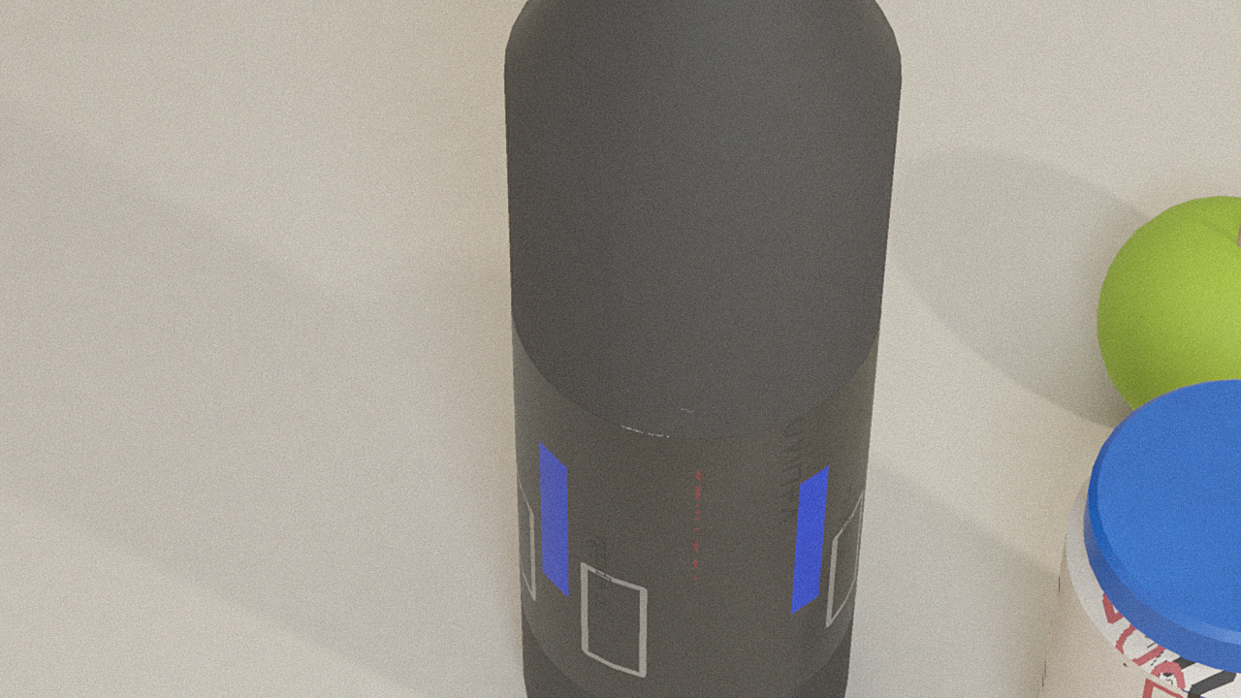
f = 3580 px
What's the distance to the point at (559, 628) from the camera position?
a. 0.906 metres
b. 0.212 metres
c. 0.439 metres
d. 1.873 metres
a. 0.906 metres
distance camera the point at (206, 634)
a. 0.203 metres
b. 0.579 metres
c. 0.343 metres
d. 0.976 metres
d. 0.976 metres
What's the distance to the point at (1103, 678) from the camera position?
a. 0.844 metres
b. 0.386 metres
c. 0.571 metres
a. 0.844 metres
